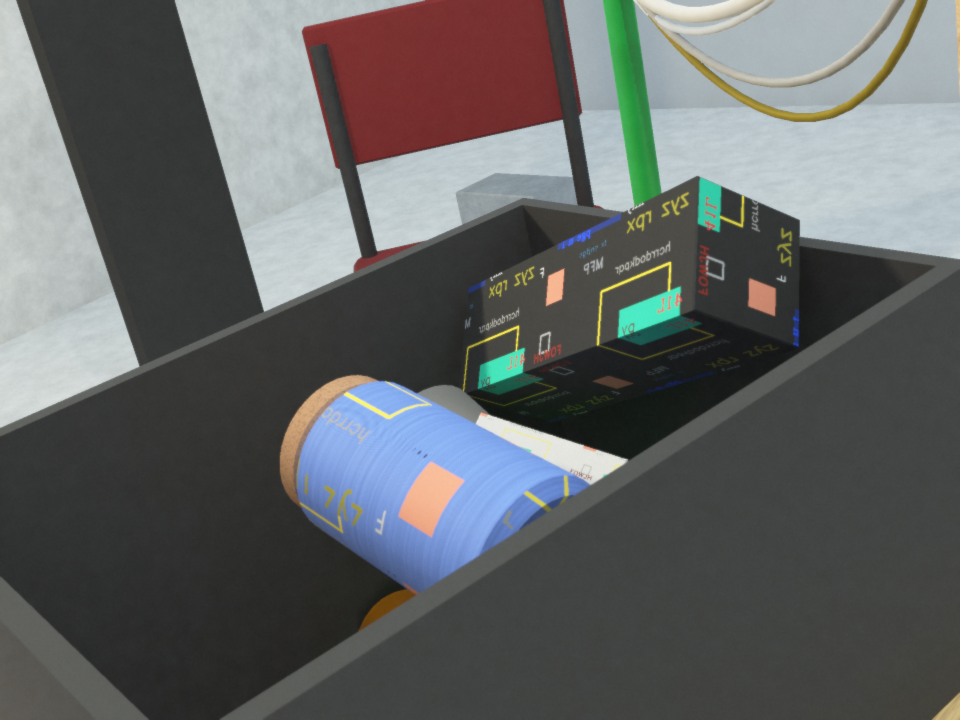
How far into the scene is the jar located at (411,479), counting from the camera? The depth is 20.0 inches.
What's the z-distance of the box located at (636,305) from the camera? Roughly 22.8 inches from the viewpoint.
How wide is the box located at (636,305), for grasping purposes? Roughly 3.8 inches.
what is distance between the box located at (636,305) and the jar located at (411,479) Approximately 5.7 inches.
